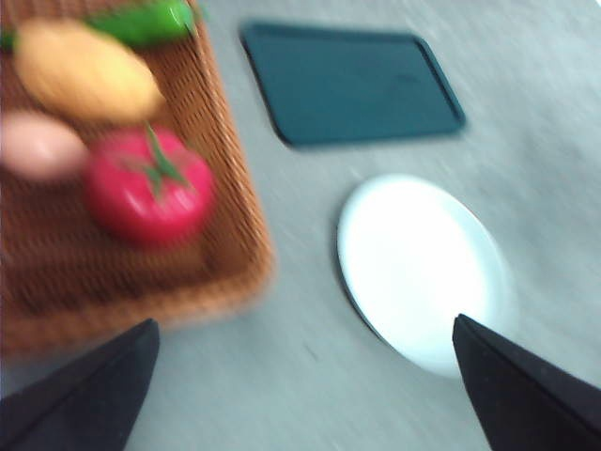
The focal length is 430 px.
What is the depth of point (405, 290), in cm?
40.4
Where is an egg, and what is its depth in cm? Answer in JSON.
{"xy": [42, 149], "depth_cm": 28.8}
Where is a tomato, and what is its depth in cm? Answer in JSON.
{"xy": [148, 187], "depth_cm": 26.9}
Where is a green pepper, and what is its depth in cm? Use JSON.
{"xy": [160, 21], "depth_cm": 34.6}
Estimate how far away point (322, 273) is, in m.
0.382
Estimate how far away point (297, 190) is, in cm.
41.1
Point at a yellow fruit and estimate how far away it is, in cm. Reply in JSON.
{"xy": [76, 69], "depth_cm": 30.0}
